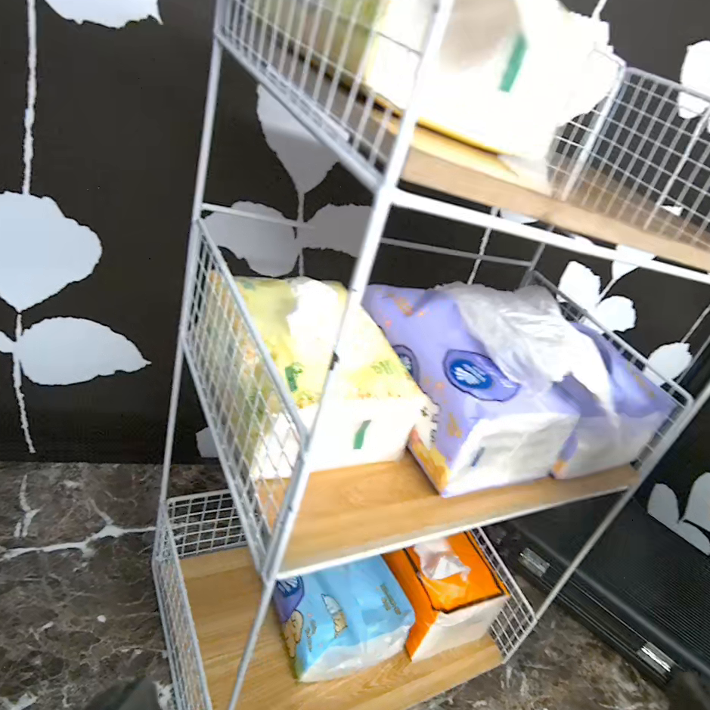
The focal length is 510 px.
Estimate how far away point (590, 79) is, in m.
0.212
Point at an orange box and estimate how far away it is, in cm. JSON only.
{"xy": [459, 605], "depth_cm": 46.2}
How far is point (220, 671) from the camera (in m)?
0.409
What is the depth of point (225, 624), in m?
0.438
